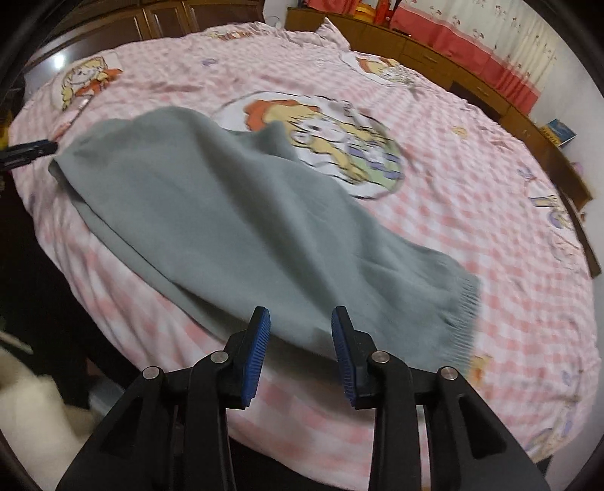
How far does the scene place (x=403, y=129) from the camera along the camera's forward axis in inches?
14.50

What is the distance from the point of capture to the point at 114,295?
162 mm

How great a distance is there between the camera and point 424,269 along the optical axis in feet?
0.645

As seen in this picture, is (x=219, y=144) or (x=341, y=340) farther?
(x=219, y=144)

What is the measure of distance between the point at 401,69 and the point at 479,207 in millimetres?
1010

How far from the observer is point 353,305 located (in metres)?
0.171

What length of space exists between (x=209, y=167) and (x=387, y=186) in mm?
213

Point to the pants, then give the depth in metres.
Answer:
(234, 223), 0.196 metres

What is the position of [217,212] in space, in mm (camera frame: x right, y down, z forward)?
(-77, -37, 199)

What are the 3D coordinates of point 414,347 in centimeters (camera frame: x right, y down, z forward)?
(8.8, 7.3, 15.7)

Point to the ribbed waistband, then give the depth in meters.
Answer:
(464, 310), 0.169 meters

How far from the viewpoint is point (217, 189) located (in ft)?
0.680

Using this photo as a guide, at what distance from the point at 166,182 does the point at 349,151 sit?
0.228 meters

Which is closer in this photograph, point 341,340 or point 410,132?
point 341,340

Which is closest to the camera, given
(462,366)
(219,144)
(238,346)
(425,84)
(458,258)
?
(238,346)

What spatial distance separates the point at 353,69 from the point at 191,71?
47.7 cm

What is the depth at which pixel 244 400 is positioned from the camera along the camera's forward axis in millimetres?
64

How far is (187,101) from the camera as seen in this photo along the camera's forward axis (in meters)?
0.339

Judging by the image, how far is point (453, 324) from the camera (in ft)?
0.539
